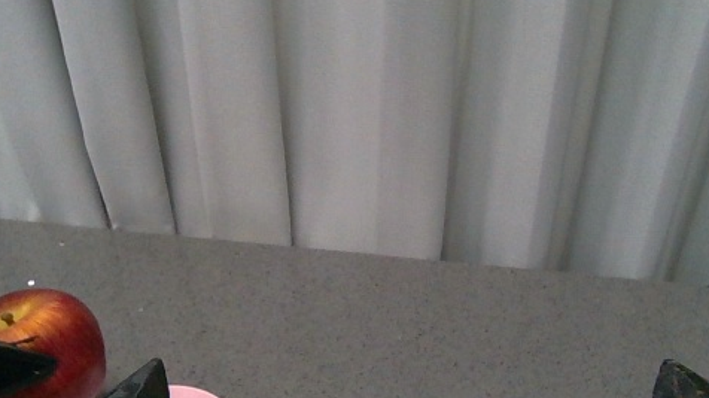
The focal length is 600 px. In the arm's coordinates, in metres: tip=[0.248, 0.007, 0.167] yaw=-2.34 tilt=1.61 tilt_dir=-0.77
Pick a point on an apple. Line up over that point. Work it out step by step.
Apple: pixel (46, 322)
Spot straight below the gripper: below the image
Error right in the image ≈ -0.182 m
Error up in the image ≈ 0.195 m
Image right, in the arm's axes = (cos(yaw), sin(yaw)) = (cos(-2.34), sin(-2.34)) = (-0.696, -0.718)
Image up, in the arm's axes = (-sin(yaw), cos(yaw)) = (0.718, -0.696)
Move = error right · image right + error up · image up = -0.182 · (-0.696, -0.718) + 0.195 · (0.718, -0.696) = (0.267, -0.005) m
Goal = tip + move = (0.248, 0.007) + (0.267, -0.005) = (0.515, 0.002) m
Length of the move = √(0.267² + (-0.005)²) = 0.267 m
Lined up to begin with (within 0.02 m)? 0.267 ≥ 0.02, so no
